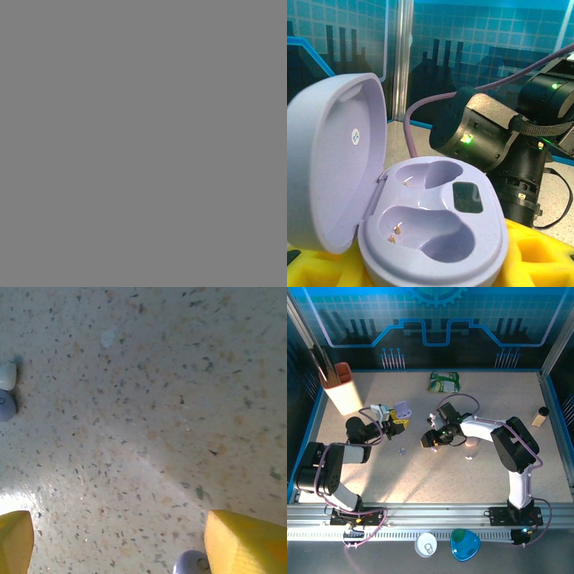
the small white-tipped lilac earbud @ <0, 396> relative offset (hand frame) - 2.6 inches left, then 0.4 inches up, then 3.3 inches forward
